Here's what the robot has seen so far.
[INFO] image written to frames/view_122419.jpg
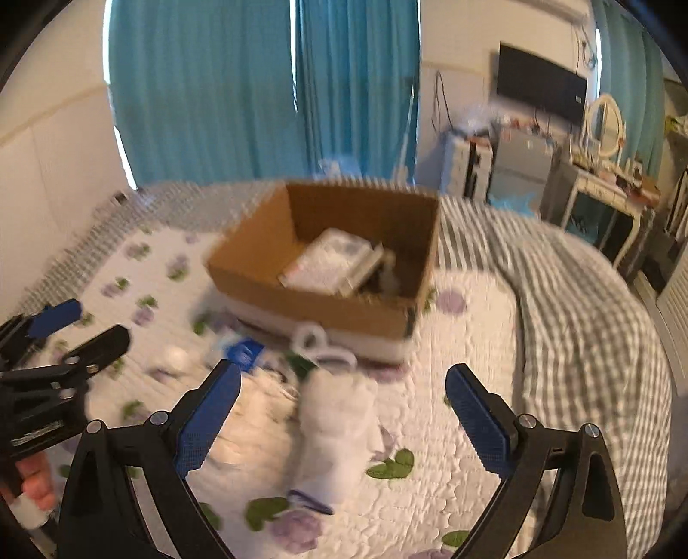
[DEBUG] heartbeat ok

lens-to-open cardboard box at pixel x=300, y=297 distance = 219 mm
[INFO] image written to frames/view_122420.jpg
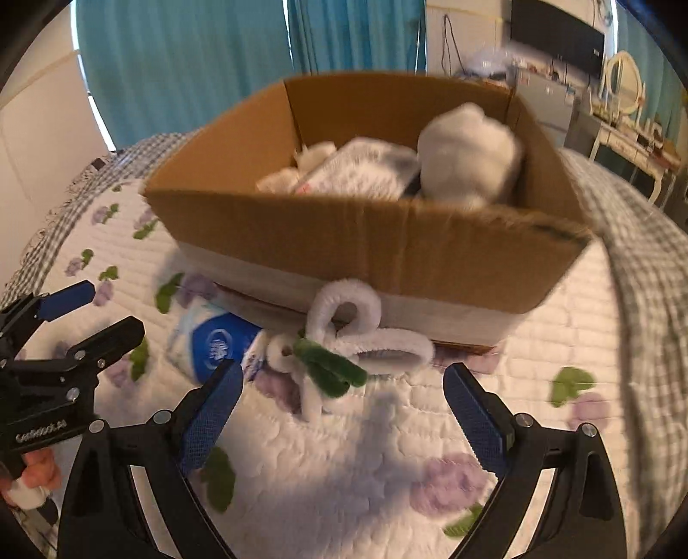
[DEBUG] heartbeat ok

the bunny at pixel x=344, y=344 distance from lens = 123 mm
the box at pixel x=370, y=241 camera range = 88 mm
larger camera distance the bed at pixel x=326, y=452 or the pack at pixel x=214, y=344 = the pack
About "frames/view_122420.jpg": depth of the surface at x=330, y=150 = 223 mm
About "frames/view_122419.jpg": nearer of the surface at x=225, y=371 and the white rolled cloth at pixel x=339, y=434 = the surface at x=225, y=371
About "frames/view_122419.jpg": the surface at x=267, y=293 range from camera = 232 mm
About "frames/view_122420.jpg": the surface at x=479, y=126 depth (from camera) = 115 mm
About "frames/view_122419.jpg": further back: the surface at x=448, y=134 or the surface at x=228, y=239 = the surface at x=448, y=134
